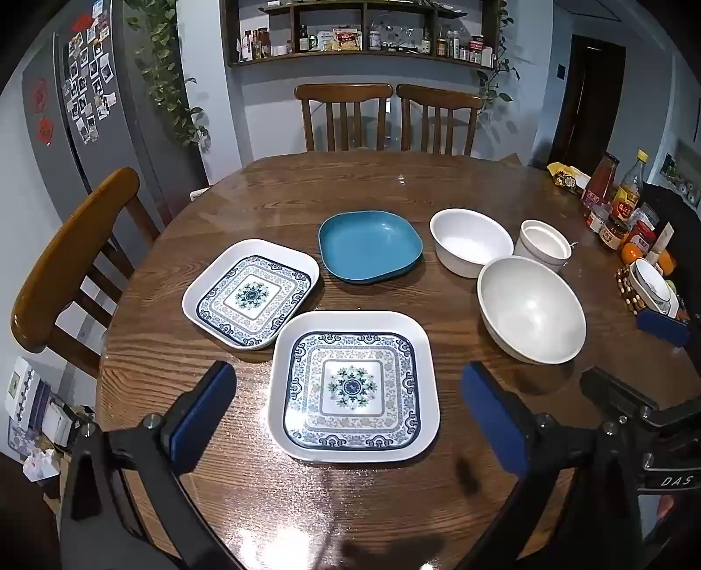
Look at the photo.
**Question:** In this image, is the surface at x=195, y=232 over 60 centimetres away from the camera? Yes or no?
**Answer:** No

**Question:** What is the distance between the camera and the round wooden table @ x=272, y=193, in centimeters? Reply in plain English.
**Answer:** Roughly 49.0 centimetres.

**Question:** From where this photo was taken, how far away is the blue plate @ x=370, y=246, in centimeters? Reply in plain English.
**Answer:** 36.9 centimetres, roughly.

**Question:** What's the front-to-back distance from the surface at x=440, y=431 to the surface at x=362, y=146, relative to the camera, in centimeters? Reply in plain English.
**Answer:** by 105.7 centimetres

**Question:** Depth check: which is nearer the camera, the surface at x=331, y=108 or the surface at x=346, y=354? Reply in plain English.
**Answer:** Closer: the surface at x=346, y=354

